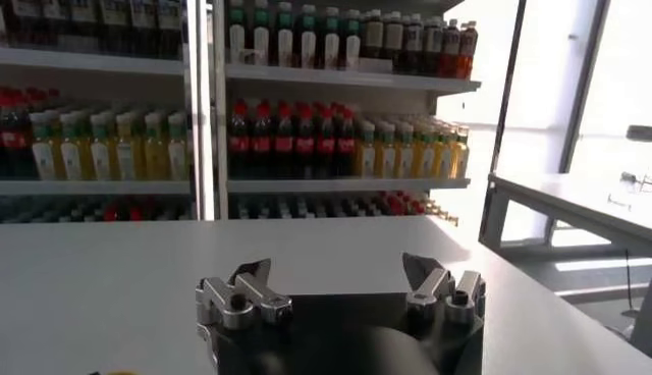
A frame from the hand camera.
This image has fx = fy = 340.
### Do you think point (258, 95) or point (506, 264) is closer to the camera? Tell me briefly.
Should be point (506, 264).

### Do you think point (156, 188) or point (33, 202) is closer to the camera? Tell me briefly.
Should be point (156, 188).

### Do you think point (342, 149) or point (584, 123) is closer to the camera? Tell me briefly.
Should be point (342, 149).

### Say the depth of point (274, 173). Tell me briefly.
Close to 1.142 meters.

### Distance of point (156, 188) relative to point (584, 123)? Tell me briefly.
Close to 2.326 meters.

